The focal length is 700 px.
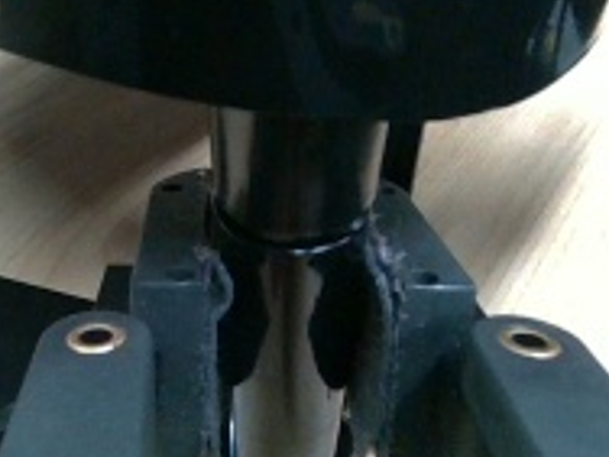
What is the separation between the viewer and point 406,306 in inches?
3.10

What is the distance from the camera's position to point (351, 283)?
86 mm

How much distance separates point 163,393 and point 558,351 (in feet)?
0.136

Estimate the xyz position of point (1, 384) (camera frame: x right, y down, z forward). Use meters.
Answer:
(-0.057, 0.029, 0.126)

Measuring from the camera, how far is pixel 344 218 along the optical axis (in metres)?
0.082

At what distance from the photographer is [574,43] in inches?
2.50

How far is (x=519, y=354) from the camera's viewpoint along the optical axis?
7.5cm

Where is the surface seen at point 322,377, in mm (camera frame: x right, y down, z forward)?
(2, 19, 91)

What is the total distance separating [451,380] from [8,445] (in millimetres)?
48

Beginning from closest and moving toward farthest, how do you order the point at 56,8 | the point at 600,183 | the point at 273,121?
the point at 56,8, the point at 273,121, the point at 600,183

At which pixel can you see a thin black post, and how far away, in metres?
(293, 338), 0.086 metres

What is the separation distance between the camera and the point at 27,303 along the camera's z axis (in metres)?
0.149

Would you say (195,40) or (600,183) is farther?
(600,183)

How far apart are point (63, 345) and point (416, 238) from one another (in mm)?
44

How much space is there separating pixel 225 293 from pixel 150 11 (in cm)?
3.9

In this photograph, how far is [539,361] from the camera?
0.074 metres

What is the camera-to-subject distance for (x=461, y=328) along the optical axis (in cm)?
8.1

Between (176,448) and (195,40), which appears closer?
(195,40)
